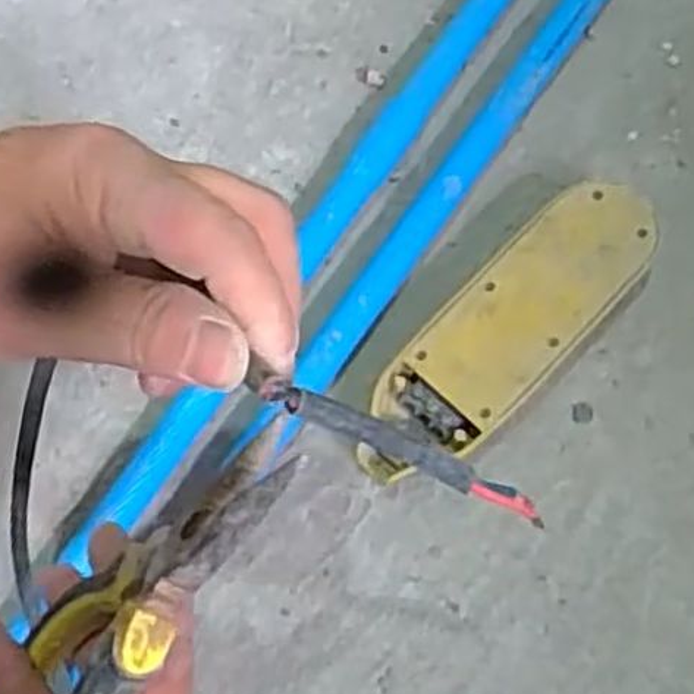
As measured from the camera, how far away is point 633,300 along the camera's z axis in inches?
21.25

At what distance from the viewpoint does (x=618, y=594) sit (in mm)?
492

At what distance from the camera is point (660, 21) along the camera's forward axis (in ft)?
1.948

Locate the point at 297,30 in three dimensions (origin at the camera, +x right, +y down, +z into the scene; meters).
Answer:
(-0.029, -0.182, 0.589)

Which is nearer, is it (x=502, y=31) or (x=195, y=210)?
(x=195, y=210)

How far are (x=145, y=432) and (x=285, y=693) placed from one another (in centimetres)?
14.9

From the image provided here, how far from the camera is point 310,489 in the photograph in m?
0.510

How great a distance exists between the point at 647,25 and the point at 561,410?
0.235 metres

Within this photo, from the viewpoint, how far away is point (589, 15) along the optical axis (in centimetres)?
58.1

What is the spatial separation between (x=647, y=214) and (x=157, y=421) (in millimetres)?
271

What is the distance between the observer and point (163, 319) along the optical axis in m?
0.248

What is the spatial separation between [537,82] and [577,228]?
0.093 metres

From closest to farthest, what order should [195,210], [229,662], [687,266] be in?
[195,210], [229,662], [687,266]

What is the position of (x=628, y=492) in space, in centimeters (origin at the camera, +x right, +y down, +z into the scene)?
(14.1, 7.3, 50.9)

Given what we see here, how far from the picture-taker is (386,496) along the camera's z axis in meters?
0.508

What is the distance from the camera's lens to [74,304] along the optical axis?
0.247 m

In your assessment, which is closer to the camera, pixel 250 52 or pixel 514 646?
pixel 514 646

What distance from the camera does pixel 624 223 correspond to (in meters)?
0.517

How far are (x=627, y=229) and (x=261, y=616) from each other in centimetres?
26.6

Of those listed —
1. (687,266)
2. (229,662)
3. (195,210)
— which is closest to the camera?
(195,210)

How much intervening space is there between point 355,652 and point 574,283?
0.691ft

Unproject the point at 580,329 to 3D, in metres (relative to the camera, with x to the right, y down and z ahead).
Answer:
(0.114, -0.008, 0.500)
